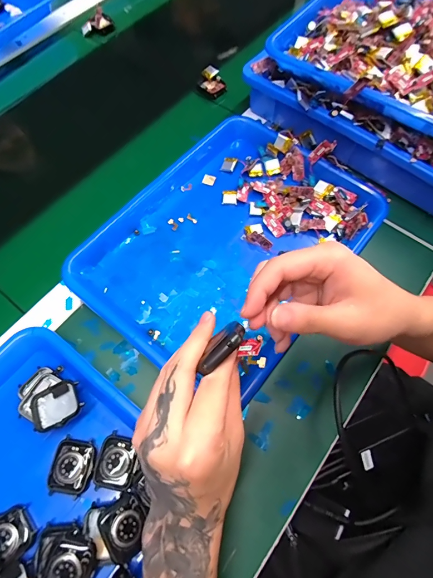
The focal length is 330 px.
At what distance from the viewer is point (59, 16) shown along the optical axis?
1.954ft

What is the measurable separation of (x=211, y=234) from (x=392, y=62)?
0.29 m

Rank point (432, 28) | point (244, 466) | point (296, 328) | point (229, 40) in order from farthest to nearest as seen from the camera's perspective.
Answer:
point (229, 40), point (432, 28), point (244, 466), point (296, 328)

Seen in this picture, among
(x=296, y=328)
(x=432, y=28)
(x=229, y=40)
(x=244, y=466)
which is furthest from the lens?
(x=229, y=40)

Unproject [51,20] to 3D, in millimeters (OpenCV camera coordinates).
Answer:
(-293, -475, 587)

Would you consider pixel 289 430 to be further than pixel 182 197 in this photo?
No

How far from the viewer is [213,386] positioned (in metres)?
0.20

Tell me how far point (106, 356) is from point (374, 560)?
0.32 metres

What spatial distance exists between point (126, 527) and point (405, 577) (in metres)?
0.24

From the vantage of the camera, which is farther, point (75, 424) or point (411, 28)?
point (411, 28)

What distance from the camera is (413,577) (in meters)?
0.28

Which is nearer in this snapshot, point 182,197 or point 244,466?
point 244,466

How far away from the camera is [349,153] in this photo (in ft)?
1.44

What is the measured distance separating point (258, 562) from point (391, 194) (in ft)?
1.45

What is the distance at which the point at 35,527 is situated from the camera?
0.29 m

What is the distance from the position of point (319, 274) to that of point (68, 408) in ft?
0.84

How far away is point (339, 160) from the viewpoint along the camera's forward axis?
17.92 inches

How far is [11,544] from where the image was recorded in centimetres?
27.7

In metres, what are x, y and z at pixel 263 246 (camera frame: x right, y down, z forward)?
(0.057, -0.051, 0.400)

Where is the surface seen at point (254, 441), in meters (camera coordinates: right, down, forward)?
(0.037, 0.150, 0.325)

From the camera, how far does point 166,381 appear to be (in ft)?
0.67

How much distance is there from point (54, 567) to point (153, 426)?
0.18 meters

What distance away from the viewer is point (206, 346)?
0.22 m
